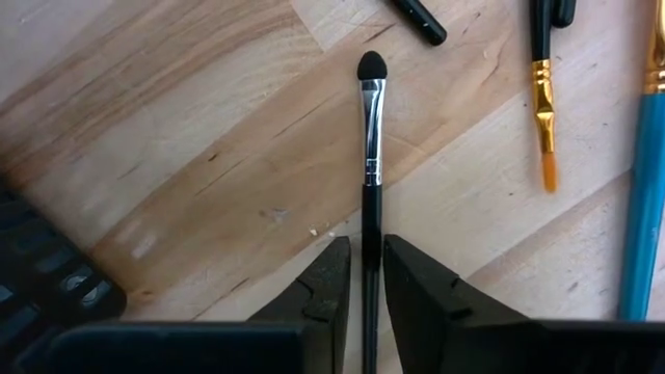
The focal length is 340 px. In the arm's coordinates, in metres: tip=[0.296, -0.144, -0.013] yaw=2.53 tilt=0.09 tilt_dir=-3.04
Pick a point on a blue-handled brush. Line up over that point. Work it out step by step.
Blue-handled brush: at (644, 197)
Going straight down, the gripper lands at: (366, 248)
Gap right in the picture: about 0.088 m
Gap up in the picture: about 0.017 m
Picture right, in the arm's axes = (cos(yaw), sin(yaw)) = (cos(2.53), sin(2.53)) = (-0.819, 0.574)
Picture up, in the arm's axes = (-sin(yaw), cos(yaw)) = (-0.574, -0.819)
Move = gap right * picture right + gap up * picture up = 0.088 * (-0.819, 0.574) + 0.017 * (-0.574, -0.819) = (-0.082, 0.037) m
Target = tip + move = (0.296, -0.144) + (-0.082, 0.037) = (0.214, -0.107) m
Length of the move = sqrt((-0.082)^2 + 0.037^2) = 0.090 m
Lined up to begin with (within 0.02 m)? 0.090 >= 0.02, so no
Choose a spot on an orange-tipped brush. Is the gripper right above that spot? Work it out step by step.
Orange-tipped brush: at (542, 94)
Going straight down, the gripper lands at: (366, 248)
Gap right in the picture: about 0.051 m
Gap up in the picture: about 0.048 m
Picture right, in the arm's axes = (cos(yaw), sin(yaw)) = (cos(2.53), sin(2.53)) = (-0.819, 0.574)
Picture up, in the arm's axes = (-sin(yaw), cos(yaw)) = (-0.574, -0.819)
Move = gap right * picture right + gap up * picture up = 0.051 * (-0.819, 0.574) + 0.048 * (-0.574, -0.819) = (-0.069, -0.010) m
Target = tip + move = (0.296, -0.144) + (-0.069, -0.010) = (0.227, -0.154) m
Length of the move = sqrt((-0.069)^2 + (-0.010)^2) = 0.070 m
Lined up (within 0.02 m)? 0.070 >= 0.02, so no
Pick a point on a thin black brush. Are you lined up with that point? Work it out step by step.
Thin black brush: at (369, 187)
Going straight down, the gripper lands at: (366, 248)
Gap right in the picture: about 0.000 m
Gap up in the picture: about 0.021 m
Picture right, in the arm's axes = (cos(yaw), sin(yaw)) = (cos(2.53), sin(2.53)) = (-0.819, 0.574)
Picture up, in the arm's axes = (-sin(yaw), cos(yaw)) = (-0.574, -0.819)
Move = gap right * picture right + gap up * picture up = 0.000 * (-0.819, 0.574) + 0.021 * (-0.574, -0.819) = (-0.012, -0.017) m
Target = tip + move = (0.296, -0.144) + (-0.012, -0.017) = (0.284, -0.161) m
Length of the move = sqrt((-0.012)^2 + (-0.017)^2) = 0.021 m
Lined up (within 0.02 m)? 0.021 >= 0.02, so no
